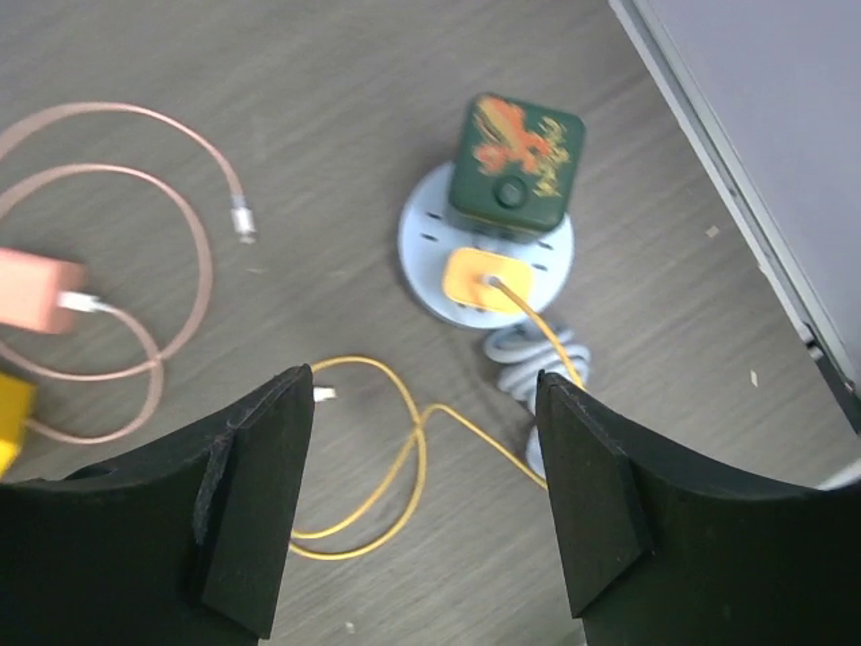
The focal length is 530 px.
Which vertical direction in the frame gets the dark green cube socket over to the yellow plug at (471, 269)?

down

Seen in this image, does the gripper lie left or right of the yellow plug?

left

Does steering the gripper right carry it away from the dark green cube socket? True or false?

false

